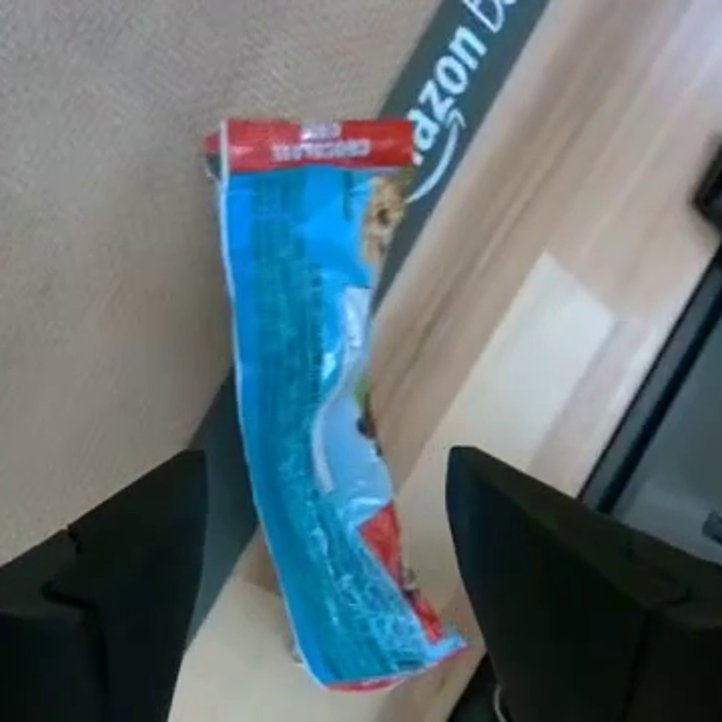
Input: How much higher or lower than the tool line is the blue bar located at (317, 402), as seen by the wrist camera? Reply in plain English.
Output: Roughly 0.006 m up.
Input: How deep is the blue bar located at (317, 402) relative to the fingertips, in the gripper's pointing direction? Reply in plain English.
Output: 0.021 m forward.
